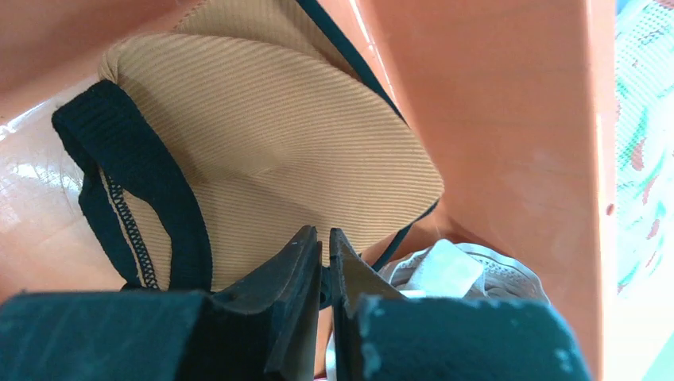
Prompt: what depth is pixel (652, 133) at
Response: 274 millimeters.

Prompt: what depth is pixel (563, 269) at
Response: 201 millimeters.

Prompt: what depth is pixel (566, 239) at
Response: 186 millimeters.

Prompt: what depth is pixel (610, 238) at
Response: 175 millimeters.

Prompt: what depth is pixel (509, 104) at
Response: 159 millimeters.

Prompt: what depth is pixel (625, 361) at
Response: 570 millimeters.

